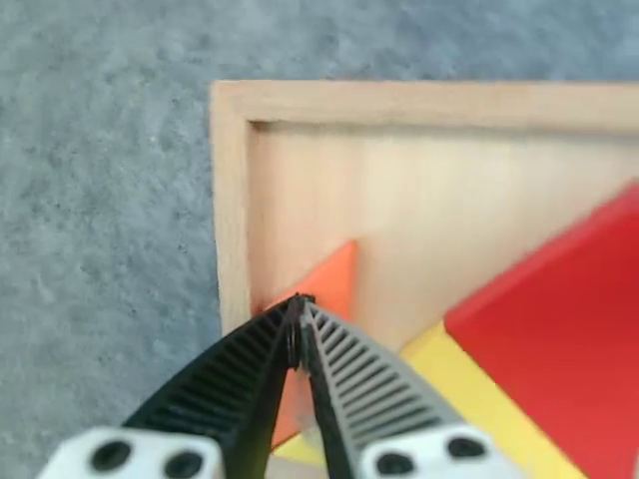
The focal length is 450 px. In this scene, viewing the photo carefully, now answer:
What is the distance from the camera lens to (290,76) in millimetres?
115

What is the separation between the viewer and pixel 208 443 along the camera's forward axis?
73 millimetres

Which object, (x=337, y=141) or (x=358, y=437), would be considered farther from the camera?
(x=337, y=141)

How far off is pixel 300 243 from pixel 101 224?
6.5 cm

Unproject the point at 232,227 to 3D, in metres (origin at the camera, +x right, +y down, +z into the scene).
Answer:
(-0.024, -0.004, 0.126)

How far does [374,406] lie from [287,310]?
43 millimetres

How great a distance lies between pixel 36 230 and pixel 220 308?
6.7cm

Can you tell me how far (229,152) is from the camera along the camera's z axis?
12.0 cm

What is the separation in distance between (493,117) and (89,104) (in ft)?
0.361

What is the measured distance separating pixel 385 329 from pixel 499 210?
4.5 cm

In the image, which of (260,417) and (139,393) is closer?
(260,417)

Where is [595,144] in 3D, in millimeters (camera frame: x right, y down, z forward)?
(62, -21, 102)

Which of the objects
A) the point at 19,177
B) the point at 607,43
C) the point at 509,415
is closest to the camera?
the point at 607,43

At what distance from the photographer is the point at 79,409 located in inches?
6.61

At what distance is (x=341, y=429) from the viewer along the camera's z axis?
7.8 cm

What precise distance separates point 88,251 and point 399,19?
11.6cm

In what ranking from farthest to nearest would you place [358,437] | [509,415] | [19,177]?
1. [19,177]
2. [509,415]
3. [358,437]

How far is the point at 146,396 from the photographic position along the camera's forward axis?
0.159m

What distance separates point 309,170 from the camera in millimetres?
120

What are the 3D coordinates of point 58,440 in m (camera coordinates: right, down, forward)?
(-0.101, 0.078, 0.176)

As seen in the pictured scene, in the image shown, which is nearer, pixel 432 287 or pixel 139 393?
pixel 432 287

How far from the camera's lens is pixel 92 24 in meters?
0.124

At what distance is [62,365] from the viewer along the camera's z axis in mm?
164
